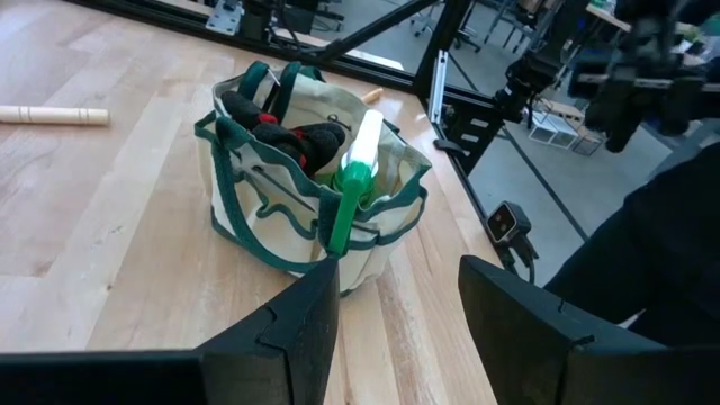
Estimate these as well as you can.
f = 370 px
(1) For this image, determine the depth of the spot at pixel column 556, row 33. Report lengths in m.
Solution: Depth: 0.768 m.
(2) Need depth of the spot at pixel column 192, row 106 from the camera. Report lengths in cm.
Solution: 50.9 cm.
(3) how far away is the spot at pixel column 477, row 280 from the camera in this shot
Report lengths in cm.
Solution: It's about 9.2 cm away.
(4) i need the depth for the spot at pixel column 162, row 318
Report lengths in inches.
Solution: That's 11.3 in.
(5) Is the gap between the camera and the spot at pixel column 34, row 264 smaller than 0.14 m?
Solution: No.
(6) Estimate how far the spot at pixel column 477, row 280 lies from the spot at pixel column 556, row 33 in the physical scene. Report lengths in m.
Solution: About 0.867 m apart.
